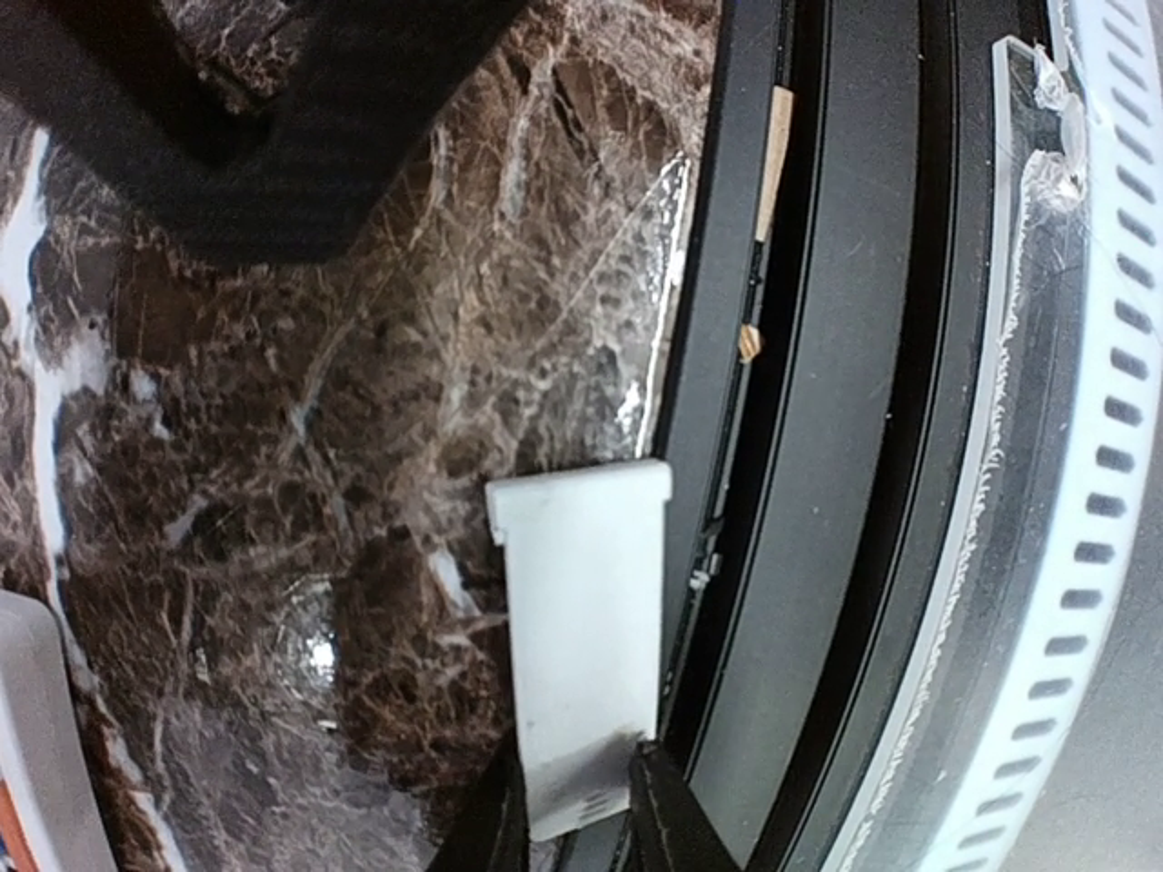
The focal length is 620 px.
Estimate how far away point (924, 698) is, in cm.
10.1
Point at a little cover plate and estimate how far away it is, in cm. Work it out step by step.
Location: (582, 636)
Edge pixels: (512, 660), (660, 642)
Apparent span = √((660 − 512)² + (660 − 642)²) = 149 px
Physical span ≈ 2.2 cm
Depth = focal length × physical span ÷ apparent span = 620 × 2.2 ÷ 149 = 9.2 cm
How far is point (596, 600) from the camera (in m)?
0.088
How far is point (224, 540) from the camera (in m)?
0.084
